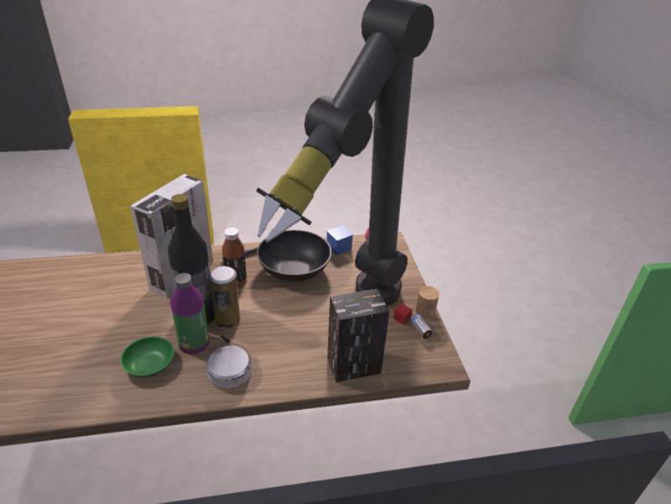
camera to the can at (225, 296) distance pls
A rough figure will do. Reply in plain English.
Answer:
The can at (225, 296) appears at a camera distance of 1.1 m.
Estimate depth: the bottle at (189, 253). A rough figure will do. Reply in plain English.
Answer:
In this image, the depth of the bottle at (189, 253) is roughly 1.0 m.
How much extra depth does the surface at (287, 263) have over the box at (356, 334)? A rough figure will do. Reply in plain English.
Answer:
Subtracting the depth of the box at (356, 334) from that of the surface at (287, 263) gives 0.4 m.
